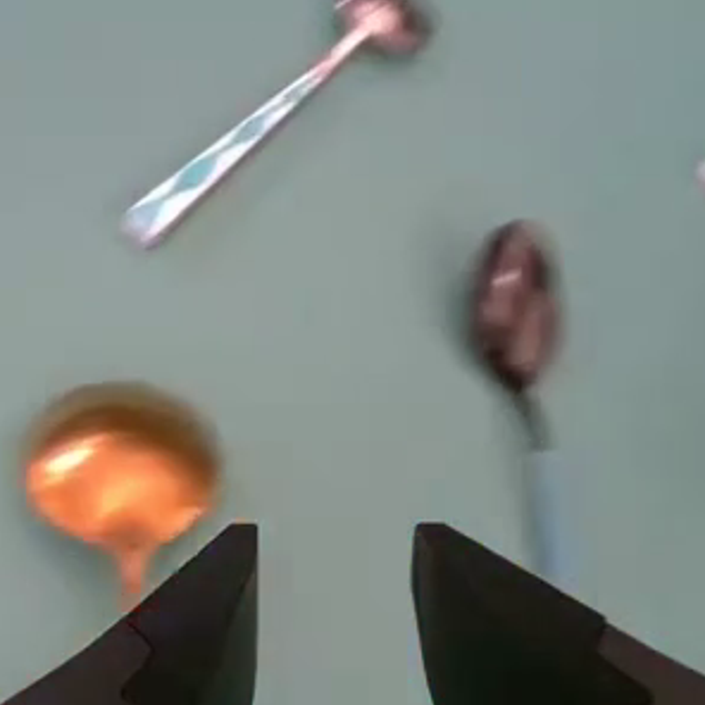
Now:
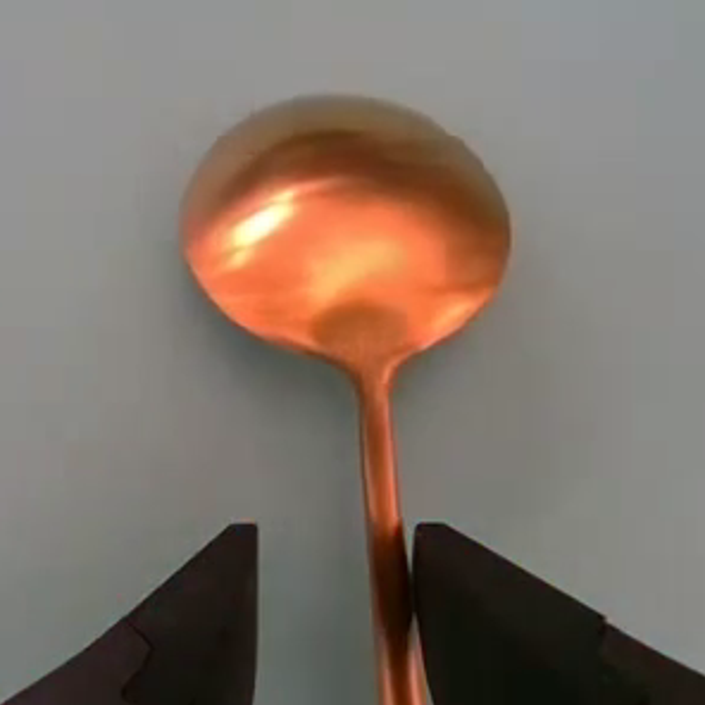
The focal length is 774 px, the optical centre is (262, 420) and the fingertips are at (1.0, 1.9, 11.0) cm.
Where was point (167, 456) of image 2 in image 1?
[1, 618]
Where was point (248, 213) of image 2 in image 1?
[64, 451]
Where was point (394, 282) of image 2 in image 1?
[147, 499]
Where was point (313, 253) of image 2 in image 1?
[101, 479]
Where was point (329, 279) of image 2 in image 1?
[109, 496]
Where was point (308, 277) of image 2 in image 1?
[97, 494]
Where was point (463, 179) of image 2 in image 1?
[192, 442]
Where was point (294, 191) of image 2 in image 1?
[91, 440]
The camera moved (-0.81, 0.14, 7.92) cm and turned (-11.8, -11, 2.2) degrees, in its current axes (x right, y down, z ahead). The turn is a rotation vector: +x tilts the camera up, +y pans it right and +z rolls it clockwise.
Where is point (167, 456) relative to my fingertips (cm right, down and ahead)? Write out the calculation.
Same point in image 1: (1, 618)
Lens distortion: small
Corrected for the turn = (1, 618) rotated by (11.8, 11, -2.2) degrees = (168, 456)
Shift in x = 168 - 167 = 1 px, too small to triangulate
Depth: about 13.2 cm
Right of the camera = (x - centre x) * depth / focal length = (167 - 262) * 13.2 / 774 = -1.6 cm
Down from the camera = (y - centre y) * depth / focal length = (456 - 420) * 13.2 / 774 = 0.6 cm
Offset = (right, down, depth) - fingertips = (-1.6, 0.6, 13.2) - (1.0, 1.9, 11.0) = (-2.6, -1.3, 2.2) cm
Between the fingers? no
